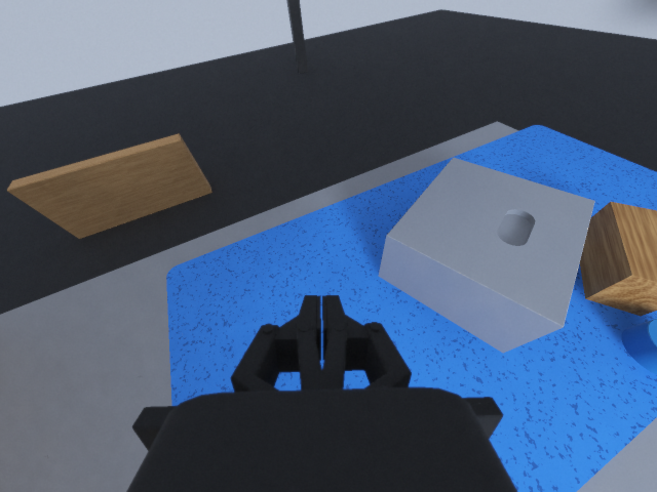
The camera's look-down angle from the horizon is 53°.
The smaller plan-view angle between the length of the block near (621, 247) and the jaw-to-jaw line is 62°.
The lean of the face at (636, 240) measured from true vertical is 90°.
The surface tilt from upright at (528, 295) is 90°.
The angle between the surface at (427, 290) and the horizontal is 90°.
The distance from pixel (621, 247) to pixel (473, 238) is 5.1 inches.
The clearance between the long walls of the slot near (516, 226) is 0.8 inches.
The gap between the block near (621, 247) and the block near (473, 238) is 1.2 inches.
